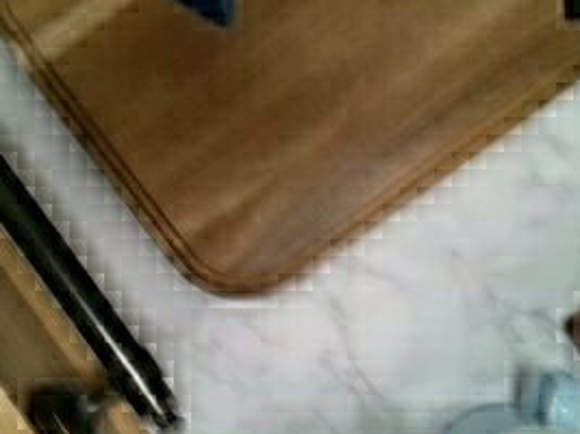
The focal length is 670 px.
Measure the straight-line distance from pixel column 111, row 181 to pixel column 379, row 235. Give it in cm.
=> roughly 17.7cm
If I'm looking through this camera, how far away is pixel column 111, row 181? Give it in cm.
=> roughly 42.7cm
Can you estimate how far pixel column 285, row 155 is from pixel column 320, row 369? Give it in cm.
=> roughly 14.2cm
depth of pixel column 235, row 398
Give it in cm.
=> roughly 44.2cm
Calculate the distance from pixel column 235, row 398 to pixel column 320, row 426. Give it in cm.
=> roughly 5.8cm
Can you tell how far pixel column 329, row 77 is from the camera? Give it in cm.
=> roughly 42.4cm
